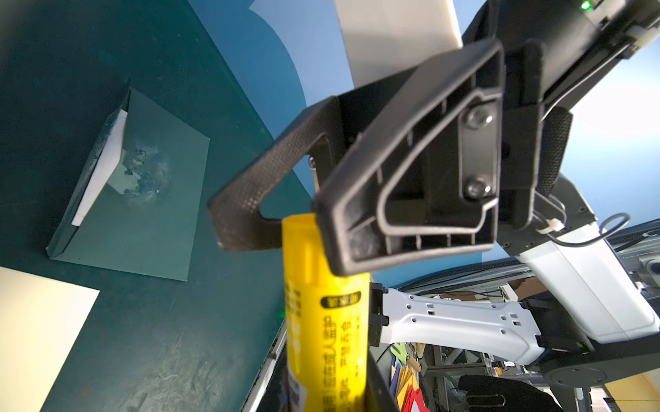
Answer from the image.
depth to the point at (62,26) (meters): 0.245
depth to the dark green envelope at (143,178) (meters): 0.263
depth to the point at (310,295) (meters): 0.065
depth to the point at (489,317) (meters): 0.318
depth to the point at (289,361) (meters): 0.073
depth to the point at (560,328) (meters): 0.297
